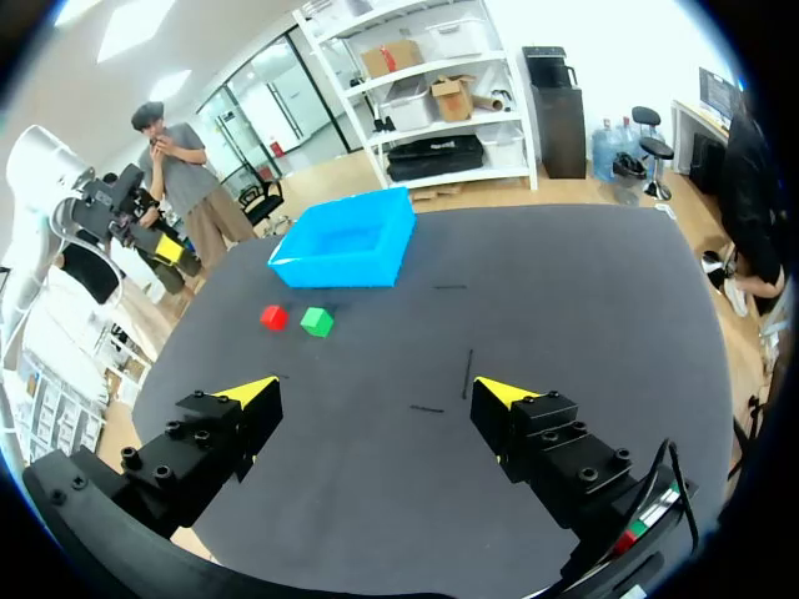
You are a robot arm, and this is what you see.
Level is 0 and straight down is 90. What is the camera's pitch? 47 degrees.
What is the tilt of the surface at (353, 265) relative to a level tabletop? 87 degrees.
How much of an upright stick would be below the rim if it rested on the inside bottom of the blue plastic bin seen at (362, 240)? 70 millimetres.
